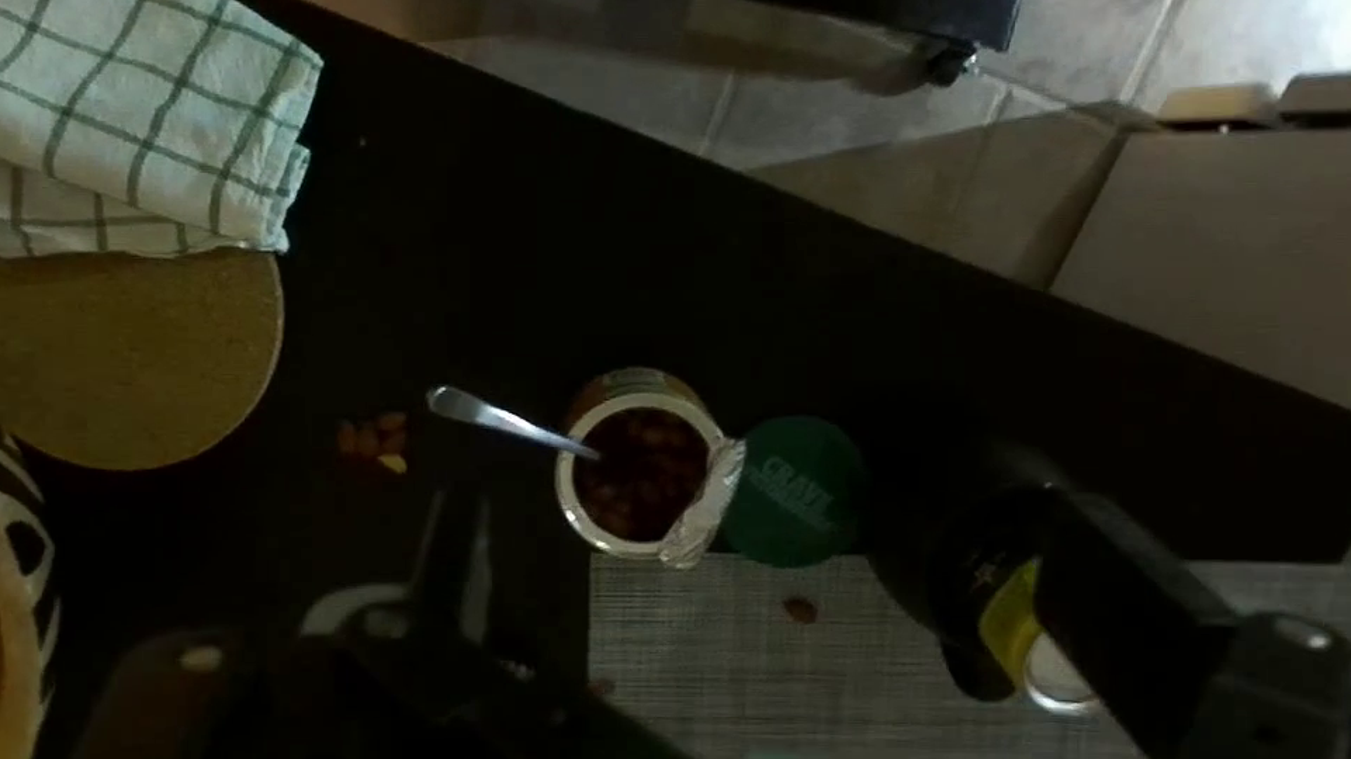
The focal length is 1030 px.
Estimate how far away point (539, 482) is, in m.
0.567
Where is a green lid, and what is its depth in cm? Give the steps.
Position in the image: (790, 489)
Endpoints: (781, 567), (820, 419)
Size in the image = √((820 - 781)² + (567 - 419)²) = 153 px
True size ≈ 8.6 cm
Depth = focal length · true size / size in the image = 1030 · 8.6 / 153 = 57.9 cm
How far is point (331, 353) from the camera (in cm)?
54.9
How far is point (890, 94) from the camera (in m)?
1.213
